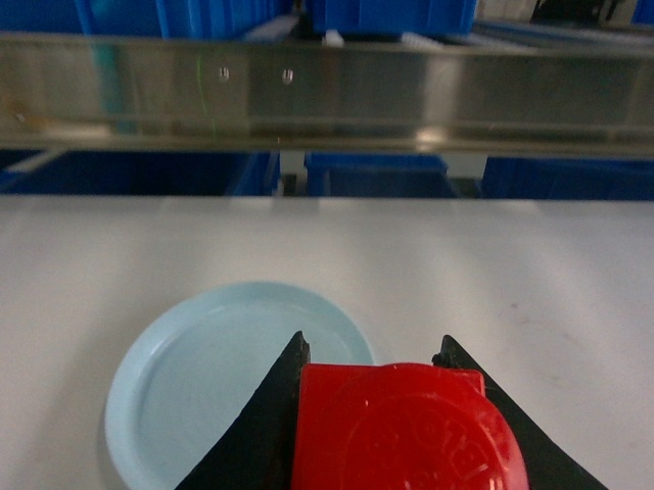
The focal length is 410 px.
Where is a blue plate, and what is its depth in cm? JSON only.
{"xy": [195, 388], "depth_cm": 29.8}
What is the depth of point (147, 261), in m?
0.400
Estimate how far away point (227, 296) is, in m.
0.349
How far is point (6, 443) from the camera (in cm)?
26.7
